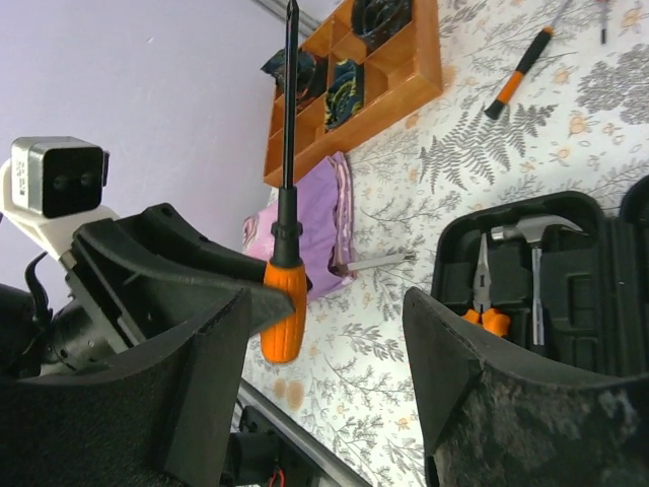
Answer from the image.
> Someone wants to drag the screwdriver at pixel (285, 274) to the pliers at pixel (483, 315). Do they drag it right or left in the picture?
right
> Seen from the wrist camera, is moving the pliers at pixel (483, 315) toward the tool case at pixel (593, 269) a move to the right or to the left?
right
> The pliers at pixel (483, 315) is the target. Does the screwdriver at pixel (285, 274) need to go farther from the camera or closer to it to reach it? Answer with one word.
farther
